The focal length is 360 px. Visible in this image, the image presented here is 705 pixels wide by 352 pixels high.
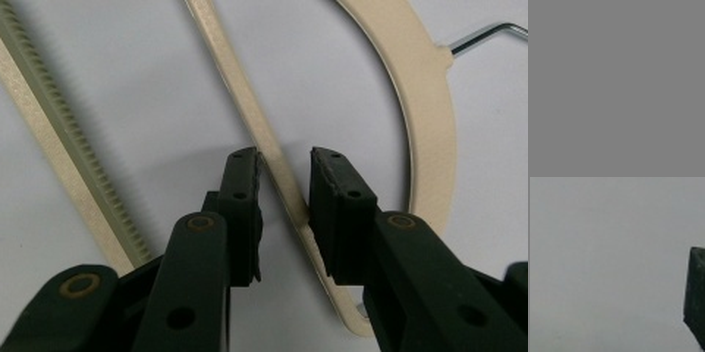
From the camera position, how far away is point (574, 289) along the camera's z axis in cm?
19.4

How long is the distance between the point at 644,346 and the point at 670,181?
0.14 meters

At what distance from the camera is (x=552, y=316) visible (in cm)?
18.2

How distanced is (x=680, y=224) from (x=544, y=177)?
0.10 metres

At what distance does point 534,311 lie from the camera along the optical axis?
0.18 meters

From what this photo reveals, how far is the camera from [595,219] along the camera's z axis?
23.4 cm

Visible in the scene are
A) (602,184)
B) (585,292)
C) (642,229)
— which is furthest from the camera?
(602,184)

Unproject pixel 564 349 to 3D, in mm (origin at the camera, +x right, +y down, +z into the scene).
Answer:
(-26, 40, 171)

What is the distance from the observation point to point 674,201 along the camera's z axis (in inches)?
10.01

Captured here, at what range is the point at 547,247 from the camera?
0.21 metres

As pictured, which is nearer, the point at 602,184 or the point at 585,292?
the point at 585,292

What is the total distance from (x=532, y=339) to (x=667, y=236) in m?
0.11

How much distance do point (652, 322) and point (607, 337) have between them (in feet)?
0.08

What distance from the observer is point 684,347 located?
180 millimetres

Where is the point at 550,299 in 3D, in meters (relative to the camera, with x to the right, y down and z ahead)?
(-0.035, 0.018, 0.189)

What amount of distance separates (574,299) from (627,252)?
46mm

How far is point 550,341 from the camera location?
173 millimetres

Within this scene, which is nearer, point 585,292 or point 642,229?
point 585,292

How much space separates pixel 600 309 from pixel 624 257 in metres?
0.04

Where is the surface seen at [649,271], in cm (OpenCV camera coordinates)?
(1.7, 0.4, 21.0)

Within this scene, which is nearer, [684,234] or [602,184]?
[684,234]

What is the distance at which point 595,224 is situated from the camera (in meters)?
0.23

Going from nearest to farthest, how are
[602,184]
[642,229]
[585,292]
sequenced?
[585,292]
[642,229]
[602,184]
